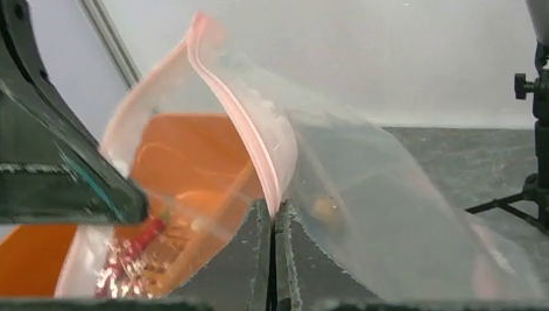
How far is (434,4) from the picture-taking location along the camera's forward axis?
0.69 meters

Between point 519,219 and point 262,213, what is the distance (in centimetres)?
55.5

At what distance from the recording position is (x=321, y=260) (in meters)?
0.10

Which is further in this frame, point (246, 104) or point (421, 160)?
point (421, 160)

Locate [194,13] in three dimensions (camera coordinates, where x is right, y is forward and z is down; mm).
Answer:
(-143, 899, -254)

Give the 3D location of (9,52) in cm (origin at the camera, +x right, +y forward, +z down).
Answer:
(-11.1, 21.1, -4.3)

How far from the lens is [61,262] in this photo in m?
0.66

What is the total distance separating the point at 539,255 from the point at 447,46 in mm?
321

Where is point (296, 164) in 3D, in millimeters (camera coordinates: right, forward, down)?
(6, 137, 2)

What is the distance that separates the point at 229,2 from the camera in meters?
0.85

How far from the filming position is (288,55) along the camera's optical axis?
2.828 feet

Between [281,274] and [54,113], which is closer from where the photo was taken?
[281,274]

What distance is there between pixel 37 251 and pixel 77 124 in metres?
0.48

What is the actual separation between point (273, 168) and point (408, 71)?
0.69 meters

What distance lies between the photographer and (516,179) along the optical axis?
0.65 metres

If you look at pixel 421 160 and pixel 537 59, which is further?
pixel 421 160

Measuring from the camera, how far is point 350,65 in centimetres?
81.8

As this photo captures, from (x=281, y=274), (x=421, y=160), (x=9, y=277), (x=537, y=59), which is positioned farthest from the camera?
(x=421, y=160)

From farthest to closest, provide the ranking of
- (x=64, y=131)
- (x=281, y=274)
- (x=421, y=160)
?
(x=421, y=160)
(x=64, y=131)
(x=281, y=274)

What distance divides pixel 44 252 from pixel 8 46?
49.1cm

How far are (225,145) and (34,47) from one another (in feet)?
1.59

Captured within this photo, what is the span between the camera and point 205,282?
0.09 m

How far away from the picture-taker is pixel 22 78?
0.692 ft
